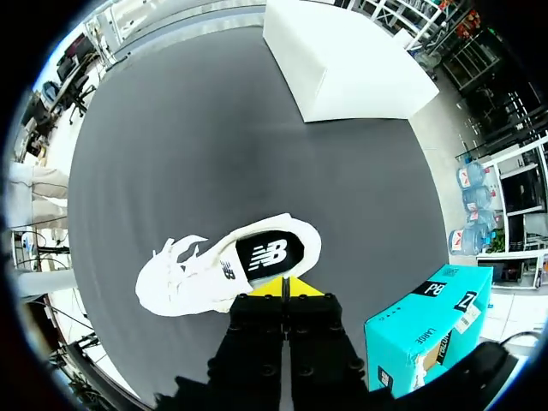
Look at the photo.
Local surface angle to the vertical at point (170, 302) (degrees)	72
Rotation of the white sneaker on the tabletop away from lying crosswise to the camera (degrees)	19
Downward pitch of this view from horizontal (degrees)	80
